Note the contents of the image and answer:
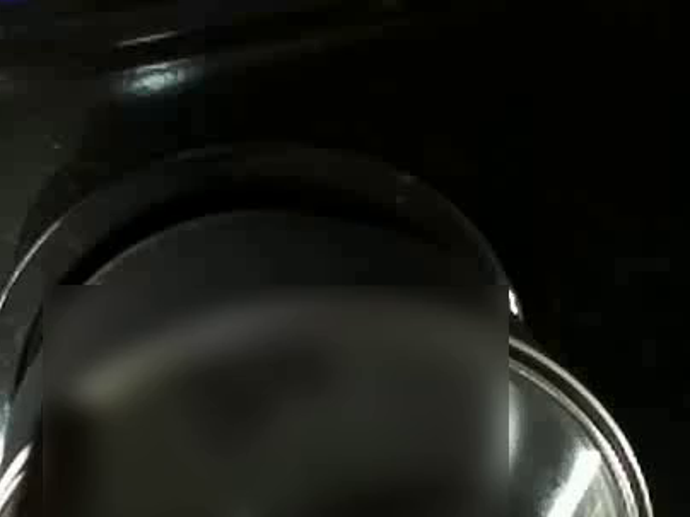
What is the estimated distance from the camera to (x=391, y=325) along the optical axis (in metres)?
0.31

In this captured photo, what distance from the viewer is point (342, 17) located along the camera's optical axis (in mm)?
381

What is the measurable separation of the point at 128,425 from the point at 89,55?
122 millimetres

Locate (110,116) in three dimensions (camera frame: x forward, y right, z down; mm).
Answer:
(379, -72, -43)

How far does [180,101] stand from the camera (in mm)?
382

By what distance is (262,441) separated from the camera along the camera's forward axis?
0.31m

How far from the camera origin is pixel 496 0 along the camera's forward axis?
388 millimetres

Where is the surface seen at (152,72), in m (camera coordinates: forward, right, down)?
(0.377, -0.058, -0.056)

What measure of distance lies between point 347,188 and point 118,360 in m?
0.11

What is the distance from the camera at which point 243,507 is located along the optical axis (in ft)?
1.03

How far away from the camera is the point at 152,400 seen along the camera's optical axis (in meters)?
0.31

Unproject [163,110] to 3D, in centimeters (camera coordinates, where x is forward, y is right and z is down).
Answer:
(38.2, -5.6, -4.5)

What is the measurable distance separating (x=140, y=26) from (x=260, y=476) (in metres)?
0.14

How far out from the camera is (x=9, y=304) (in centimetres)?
39.5

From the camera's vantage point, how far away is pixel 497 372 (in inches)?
12.81
